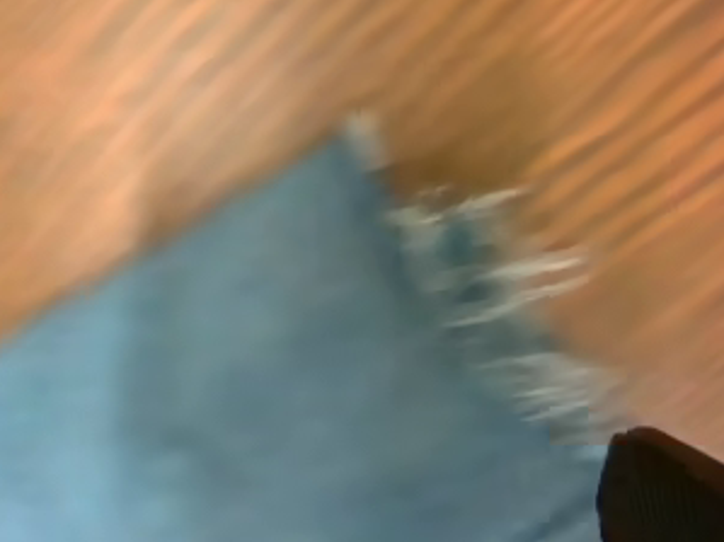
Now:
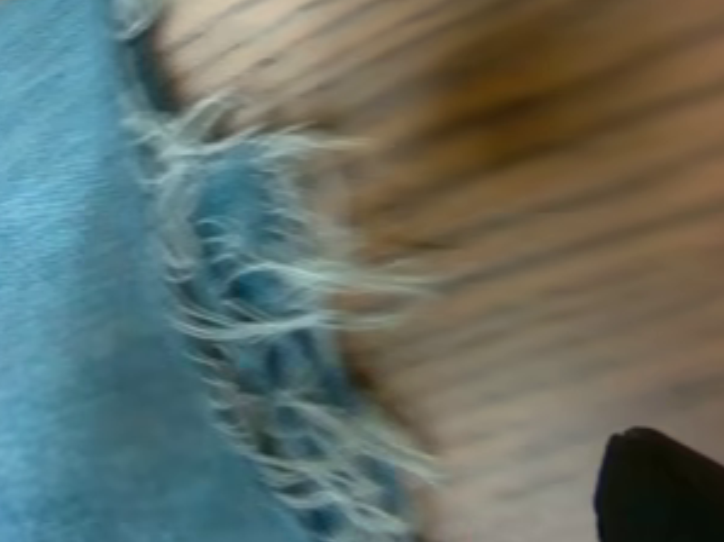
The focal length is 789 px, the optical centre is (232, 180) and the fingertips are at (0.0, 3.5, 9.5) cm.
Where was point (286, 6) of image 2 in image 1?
[450, 126]
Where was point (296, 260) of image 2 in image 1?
[503, 267]
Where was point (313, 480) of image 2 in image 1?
[547, 400]
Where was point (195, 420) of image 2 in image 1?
[465, 381]
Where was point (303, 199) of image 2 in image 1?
[497, 229]
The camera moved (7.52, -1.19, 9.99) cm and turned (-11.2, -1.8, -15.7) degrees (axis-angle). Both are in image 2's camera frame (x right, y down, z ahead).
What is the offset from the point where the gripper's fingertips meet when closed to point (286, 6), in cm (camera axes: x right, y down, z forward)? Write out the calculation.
Match in image 1: (450, 126)
Lens distortion: small
With the camera's turn undone = (450, 126) rotated by (11.2, 1.8, 15.7) degrees = (511, 35)
Parallax in x = 511 - 286 = 225 px
Pixels from centre = 511 - 232 = 279 px
Depth = (focal length * move right - pixels from centre * move ahead) / parallax = (789 * 7.52 - 279 * 9.99) / 225 = (5933.28 - 2787.21) / 225 = 3146.07 / 225 = 14.0 cm
Right of the camera = (x - centre x) * depth / focal length = (286 - 232) * 14.0 / 789 = 1.0 cm
Down from the camera = (y - centre y) * depth / focal length = (6 - 180) * 14.0 / 789 = -3.1 cm
From the fingertips = (right, down, depth) - fingertips = (1.0, -3.1, 14.0) - (0.0, 3.5, 9.5) = (1.0, -6.6, 4.5) cm
Between the fingers? no
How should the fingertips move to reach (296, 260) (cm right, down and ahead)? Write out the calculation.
Match in image 1: (503, 267)
Lens distortion: small
With the camera's turn undone = (503, 267) rotated by (11.2, 1.8, 15.7) degrees = (515, 188)
Parallax in x = 515 - 296 = 219 px
Pixels from centre = 515 - 232 = 283 px
Depth = (focal length * move right - pixels from centre * move ahead) / parallax = (789 * 7.52 - 283 * 9.99) / 219 = (5933.28 - 2827.17) / 219 = 3106.11 / 219 = 14.2 cm
Right of the camera = (x - centre x) * depth / focal length = (296 - 232) * 14.2 / 789 = 1.2 cm
Down from the camera = (y - centre y) * depth / focal length = (260 - 180) * 14.2 / 789 = 1.4 cm
From the fingertips = (right, down, depth) - fingertips = (1.2, 1.4, 14.2) - (0.0, 3.5, 9.5) = (1.2, -2.1, 4.7) cm
Between the fingers? no
